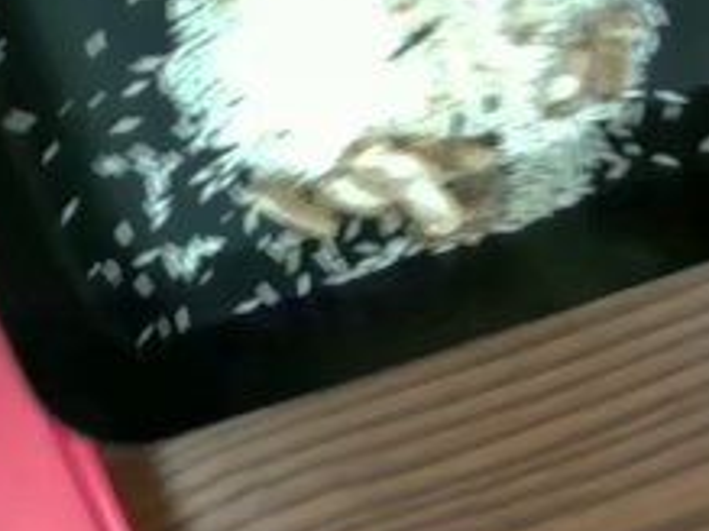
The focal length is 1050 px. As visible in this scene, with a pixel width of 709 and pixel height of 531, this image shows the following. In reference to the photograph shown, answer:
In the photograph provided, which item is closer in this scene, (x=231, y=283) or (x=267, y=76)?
(x=267, y=76)

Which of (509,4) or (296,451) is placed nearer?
(509,4)

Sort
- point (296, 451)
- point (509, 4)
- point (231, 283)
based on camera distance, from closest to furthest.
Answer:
point (509, 4)
point (231, 283)
point (296, 451)

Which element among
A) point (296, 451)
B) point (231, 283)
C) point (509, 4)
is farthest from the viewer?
point (296, 451)

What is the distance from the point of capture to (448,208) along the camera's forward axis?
0.900ft

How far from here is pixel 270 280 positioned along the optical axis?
29.6 cm

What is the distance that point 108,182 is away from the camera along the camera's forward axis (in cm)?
28.3

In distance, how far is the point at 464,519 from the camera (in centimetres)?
33.2

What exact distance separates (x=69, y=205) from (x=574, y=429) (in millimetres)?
160

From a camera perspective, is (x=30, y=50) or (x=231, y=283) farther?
(x=231, y=283)

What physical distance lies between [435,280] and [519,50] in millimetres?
65

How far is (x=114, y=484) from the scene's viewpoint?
322 mm

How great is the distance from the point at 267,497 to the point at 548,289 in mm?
113

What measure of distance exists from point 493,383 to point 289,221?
7.9 centimetres

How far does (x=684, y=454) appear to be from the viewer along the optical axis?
326 millimetres

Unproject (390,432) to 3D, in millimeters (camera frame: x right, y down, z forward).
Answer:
(10, 49, 319)

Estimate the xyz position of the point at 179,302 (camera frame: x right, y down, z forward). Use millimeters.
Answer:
(-50, 10, 297)

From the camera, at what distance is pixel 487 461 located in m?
0.324

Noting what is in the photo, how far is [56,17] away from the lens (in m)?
0.265

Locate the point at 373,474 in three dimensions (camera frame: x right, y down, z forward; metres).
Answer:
(0.005, 0.062, 0.325)

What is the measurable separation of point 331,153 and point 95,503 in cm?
13.1

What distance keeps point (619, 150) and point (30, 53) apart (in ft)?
0.521

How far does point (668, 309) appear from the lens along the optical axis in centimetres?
30.8
